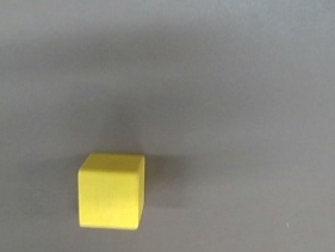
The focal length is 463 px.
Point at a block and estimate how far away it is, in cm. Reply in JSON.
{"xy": [110, 191], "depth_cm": 37.2}
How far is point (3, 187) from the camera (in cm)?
42.4
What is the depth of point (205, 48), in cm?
38.9
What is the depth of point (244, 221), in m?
0.432
